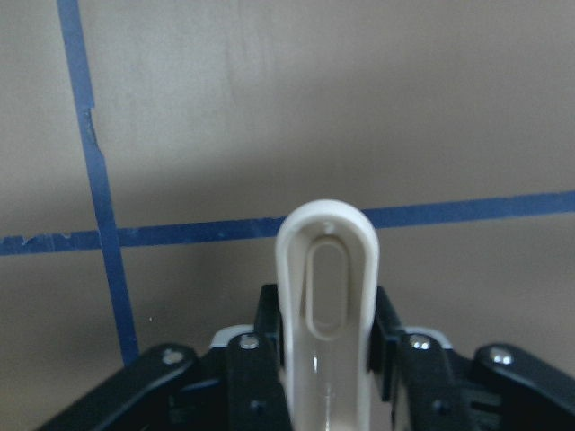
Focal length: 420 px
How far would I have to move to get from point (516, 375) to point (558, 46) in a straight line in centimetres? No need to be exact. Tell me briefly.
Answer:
From point (516, 375) to point (558, 46) it is 16 centimetres.
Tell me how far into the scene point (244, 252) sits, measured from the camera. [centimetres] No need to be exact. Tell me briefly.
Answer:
From the lens, point (244, 252) is about 21 centimetres away.
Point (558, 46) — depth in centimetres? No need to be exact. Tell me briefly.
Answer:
Looking through the camera, point (558, 46) is about 18 centimetres away.
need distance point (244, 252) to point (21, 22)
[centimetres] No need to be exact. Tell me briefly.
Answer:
Measured point to point, point (244, 252) and point (21, 22) are 16 centimetres apart.
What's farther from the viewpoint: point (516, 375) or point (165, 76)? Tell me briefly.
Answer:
For point (516, 375) versus point (165, 76), the deeper object is point (165, 76).
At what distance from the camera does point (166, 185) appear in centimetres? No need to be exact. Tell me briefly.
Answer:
The range from the camera to point (166, 185) is 21 centimetres.
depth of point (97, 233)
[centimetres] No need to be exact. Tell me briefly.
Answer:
From the viewpoint of this photo, point (97, 233) is 21 centimetres away.
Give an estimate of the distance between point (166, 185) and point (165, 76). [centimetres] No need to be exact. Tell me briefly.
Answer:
The real-world distance between point (166, 185) and point (165, 76) is approximately 5 centimetres.
